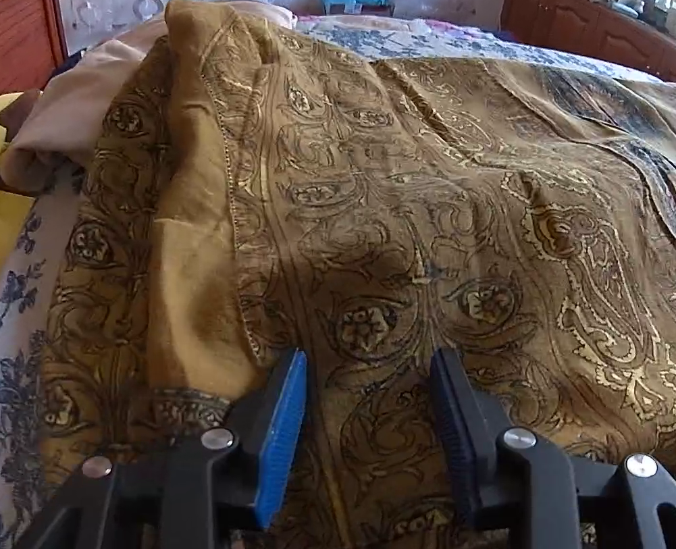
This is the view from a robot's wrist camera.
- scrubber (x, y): not in view
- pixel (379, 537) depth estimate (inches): 3.5
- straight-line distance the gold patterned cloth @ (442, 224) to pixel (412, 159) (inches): 2.4
